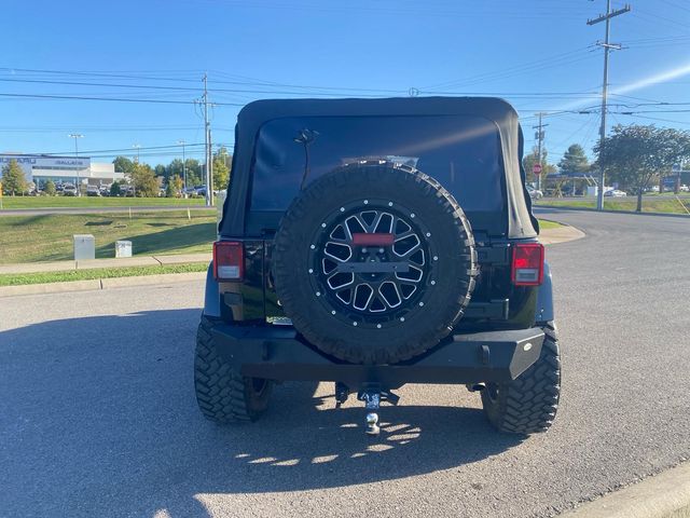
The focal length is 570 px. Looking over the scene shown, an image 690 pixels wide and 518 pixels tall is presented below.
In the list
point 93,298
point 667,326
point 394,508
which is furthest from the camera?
point 93,298

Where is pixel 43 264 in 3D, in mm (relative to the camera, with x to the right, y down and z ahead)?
(-6666, 131, 12602)

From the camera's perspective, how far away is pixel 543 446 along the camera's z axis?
3.59m

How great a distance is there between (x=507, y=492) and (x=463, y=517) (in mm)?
364

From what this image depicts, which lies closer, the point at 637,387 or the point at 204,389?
the point at 204,389

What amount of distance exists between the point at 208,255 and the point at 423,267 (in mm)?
12154

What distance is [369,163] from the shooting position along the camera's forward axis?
291 centimetres

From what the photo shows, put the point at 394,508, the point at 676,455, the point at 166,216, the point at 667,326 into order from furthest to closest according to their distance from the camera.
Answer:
the point at 166,216
the point at 667,326
the point at 676,455
the point at 394,508

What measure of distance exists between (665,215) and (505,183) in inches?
1445

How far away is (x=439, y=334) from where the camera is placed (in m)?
2.88

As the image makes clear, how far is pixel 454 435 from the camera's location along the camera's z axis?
3.77 m

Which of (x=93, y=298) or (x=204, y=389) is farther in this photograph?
(x=93, y=298)

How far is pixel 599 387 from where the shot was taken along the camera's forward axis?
4695 mm

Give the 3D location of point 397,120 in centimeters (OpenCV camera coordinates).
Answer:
(33, -88, 364)

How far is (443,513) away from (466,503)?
0.16 meters

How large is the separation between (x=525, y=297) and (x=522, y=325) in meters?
0.17

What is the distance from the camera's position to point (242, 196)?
3.44 m

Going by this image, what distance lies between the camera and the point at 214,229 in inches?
971

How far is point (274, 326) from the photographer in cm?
329

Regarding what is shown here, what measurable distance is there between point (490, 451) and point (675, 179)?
8584 cm

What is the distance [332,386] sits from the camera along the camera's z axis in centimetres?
478

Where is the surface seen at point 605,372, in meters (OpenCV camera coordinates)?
(2.33, 1.02, 5.09)

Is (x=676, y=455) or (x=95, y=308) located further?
(x=95, y=308)
